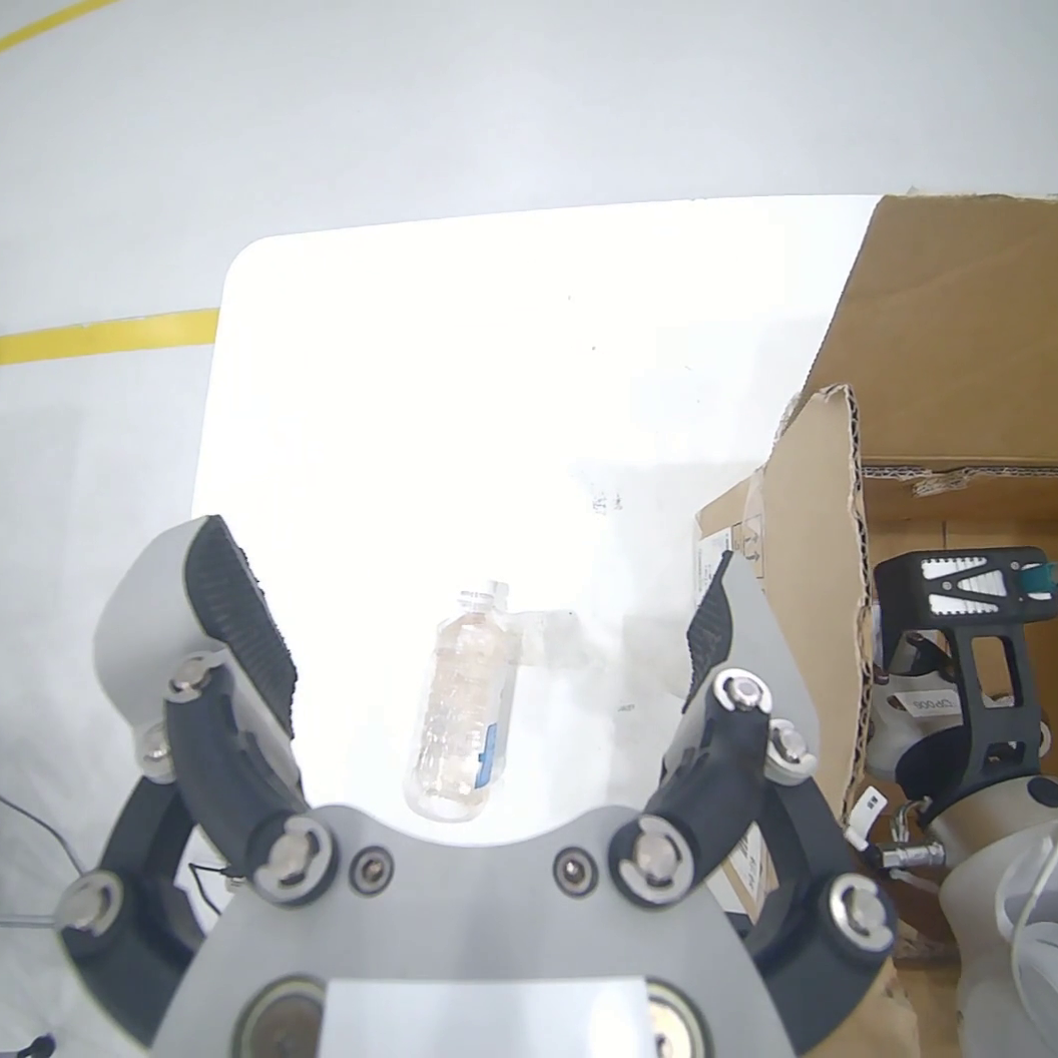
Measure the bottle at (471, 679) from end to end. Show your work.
Actual span ≈ 20.7 cm
Endpoints: (441, 821), (492, 582)
Span in pixels = sqrt((492 - 441)^2 + (821 - 582)^2) = 244 px
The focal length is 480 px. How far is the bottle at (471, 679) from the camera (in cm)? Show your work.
Distance from the camera = focal length * actual span / span in pixels = 480 * 20.7 / 244 = 40.7 cm
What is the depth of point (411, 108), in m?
1.19
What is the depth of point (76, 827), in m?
1.14
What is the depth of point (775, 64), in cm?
102.2
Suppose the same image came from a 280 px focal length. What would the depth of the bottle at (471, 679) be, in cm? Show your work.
Distance from the camera = focal length * actual span / span in pixels = 280 * 20.7 / 244 = 23.8 cm
